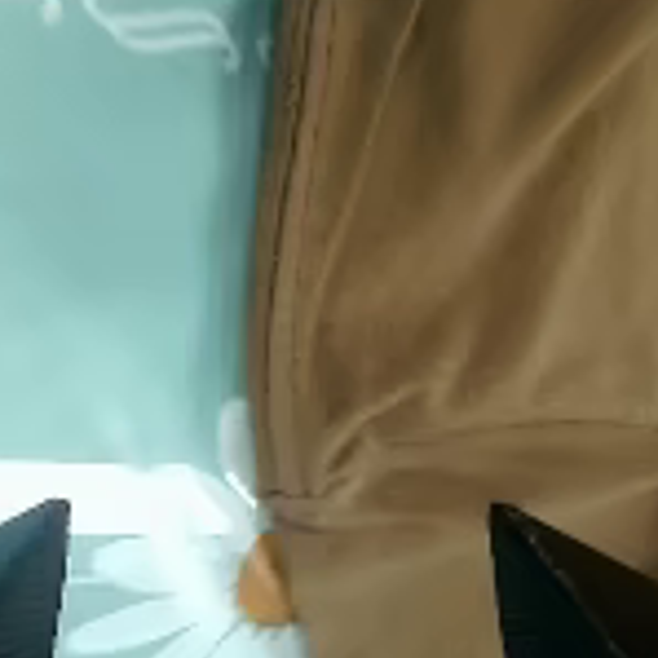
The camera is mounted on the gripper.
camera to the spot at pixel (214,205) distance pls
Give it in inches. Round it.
I'd estimate 8 in.
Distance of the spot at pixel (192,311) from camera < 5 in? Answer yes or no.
no
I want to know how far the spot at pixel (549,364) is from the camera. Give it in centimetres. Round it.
I'd say 29 cm.
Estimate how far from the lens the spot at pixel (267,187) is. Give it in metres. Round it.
It's roughly 0.21 m from the lens.
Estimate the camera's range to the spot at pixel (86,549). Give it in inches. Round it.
I'd say 9 in.
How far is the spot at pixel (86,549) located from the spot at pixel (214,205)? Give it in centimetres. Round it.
Roughly 8 cm in a straight line.
